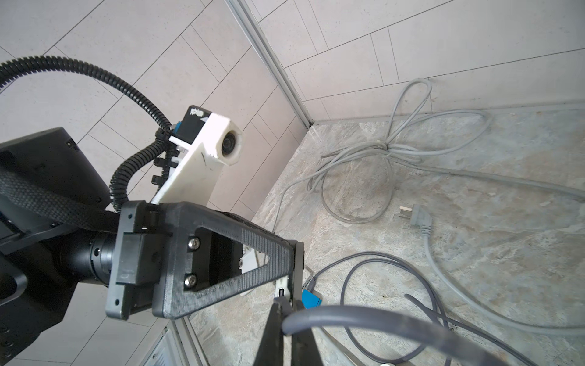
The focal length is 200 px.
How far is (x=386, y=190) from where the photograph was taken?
0.445 meters

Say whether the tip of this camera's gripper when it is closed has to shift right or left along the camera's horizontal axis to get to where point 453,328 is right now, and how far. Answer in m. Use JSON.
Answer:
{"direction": "right", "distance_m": 0.232}

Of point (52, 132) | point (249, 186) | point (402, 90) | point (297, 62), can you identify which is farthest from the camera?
point (249, 186)

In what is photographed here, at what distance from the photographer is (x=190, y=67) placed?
535 mm

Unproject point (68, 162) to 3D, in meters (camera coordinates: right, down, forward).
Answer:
(-0.175, -0.024, 0.166)

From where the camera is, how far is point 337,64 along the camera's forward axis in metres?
0.536

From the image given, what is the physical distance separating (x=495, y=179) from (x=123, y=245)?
0.503 m

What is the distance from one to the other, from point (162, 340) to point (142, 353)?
7.3cm

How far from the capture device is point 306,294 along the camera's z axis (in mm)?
410

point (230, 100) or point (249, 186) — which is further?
point (249, 186)

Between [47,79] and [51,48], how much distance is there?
5.6 cm

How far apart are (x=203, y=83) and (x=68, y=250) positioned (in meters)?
0.513

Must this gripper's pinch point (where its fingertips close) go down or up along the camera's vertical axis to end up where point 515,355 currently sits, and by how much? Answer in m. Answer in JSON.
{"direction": "down", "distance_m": 0.122}

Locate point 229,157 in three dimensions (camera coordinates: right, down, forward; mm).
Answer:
(-46, -29, 178)

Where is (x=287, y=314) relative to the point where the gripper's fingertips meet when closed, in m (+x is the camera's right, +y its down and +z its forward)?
(0.001, -0.004, -0.011)

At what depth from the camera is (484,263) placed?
29.4 cm

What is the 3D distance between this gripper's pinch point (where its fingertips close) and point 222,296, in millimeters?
56

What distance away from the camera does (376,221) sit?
1.381ft

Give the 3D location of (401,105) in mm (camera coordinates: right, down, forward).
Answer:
(304, -210, 523)

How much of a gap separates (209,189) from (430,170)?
16.79 inches

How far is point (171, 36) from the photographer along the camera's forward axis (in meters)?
0.499

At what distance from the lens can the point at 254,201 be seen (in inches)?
28.79

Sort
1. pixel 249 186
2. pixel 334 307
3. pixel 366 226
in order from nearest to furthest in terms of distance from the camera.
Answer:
pixel 334 307 < pixel 366 226 < pixel 249 186

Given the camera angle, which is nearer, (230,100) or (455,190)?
(455,190)

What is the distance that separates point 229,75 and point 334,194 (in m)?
0.437

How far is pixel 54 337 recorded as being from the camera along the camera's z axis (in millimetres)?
484

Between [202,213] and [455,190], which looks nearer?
[202,213]
